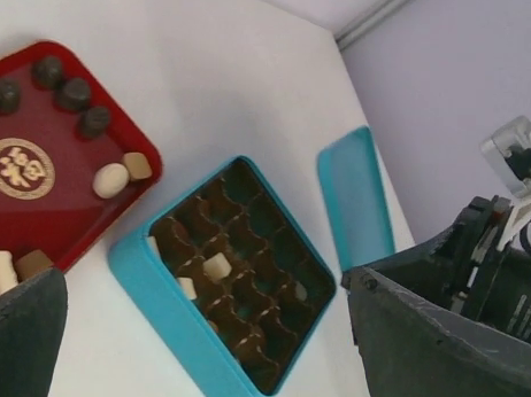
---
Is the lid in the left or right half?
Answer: right
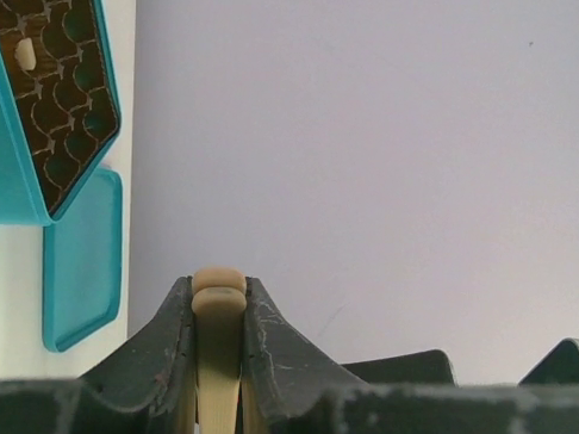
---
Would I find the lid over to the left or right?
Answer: left
